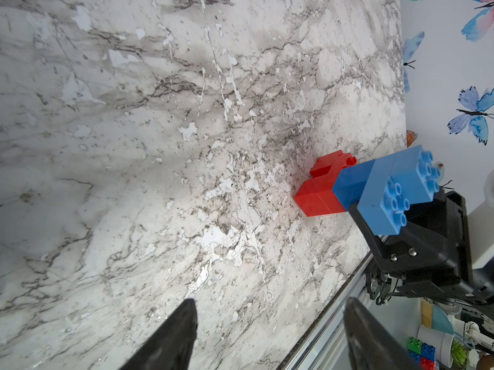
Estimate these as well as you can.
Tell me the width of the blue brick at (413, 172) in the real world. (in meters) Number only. 0.032
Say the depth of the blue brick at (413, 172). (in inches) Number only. 5.9
